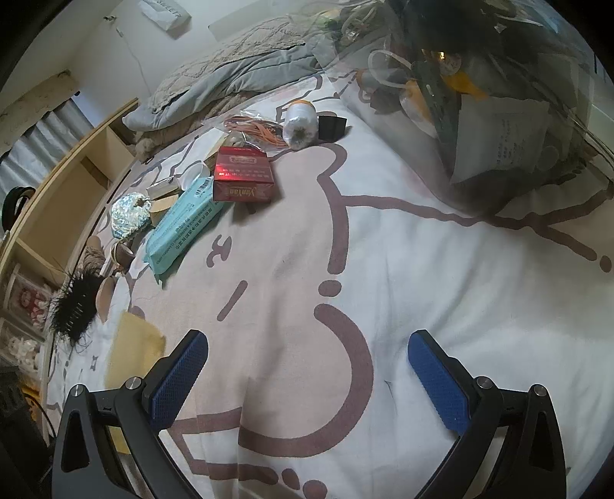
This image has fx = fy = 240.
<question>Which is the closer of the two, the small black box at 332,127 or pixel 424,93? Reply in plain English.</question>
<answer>Of the small black box at 332,127 and pixel 424,93, the lower depth value goes to pixel 424,93.</answer>
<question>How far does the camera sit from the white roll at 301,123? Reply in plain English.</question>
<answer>From the lens, the white roll at 301,123 is about 234 millimetres away.</answer>
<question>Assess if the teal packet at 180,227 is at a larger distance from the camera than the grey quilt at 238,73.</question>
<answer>No</answer>
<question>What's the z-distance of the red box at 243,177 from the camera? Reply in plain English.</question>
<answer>The camera is separated from the red box at 243,177 by 196 millimetres.</answer>
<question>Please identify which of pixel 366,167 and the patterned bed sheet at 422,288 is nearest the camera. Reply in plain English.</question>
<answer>Checking pixel 366,167 against the patterned bed sheet at 422,288, the one with less depth is the patterned bed sheet at 422,288.</answer>
